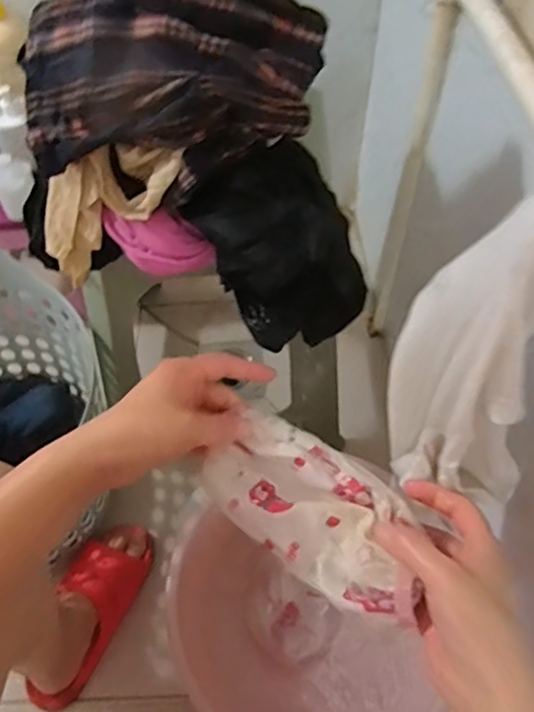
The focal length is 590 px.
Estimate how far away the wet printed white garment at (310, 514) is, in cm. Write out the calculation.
Endpoints: (204, 461), (413, 618)
True size ≈ 18.7 cm
Apparent size = √((413 - 204)² + (618 - 461)²) = 261 px
Depth = focal length × true size / apparent size = 590 × 18.7 / 261 = 42.3 cm
